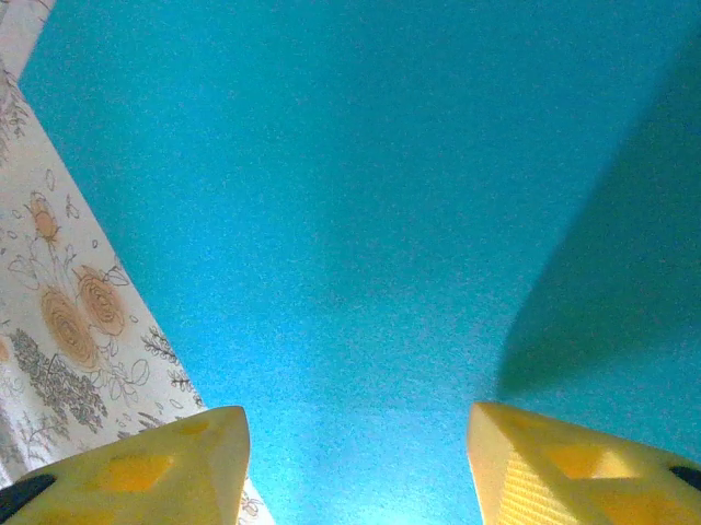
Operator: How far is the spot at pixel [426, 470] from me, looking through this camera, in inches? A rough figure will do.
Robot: The depth is 4 in.
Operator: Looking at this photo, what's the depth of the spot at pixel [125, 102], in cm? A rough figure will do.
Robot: Roughly 11 cm from the viewpoint.
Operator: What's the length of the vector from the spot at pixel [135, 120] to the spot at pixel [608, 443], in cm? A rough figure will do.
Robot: Looks like 13 cm.
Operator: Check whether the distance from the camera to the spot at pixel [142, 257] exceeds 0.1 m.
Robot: Yes
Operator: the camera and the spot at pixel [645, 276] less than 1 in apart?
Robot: No
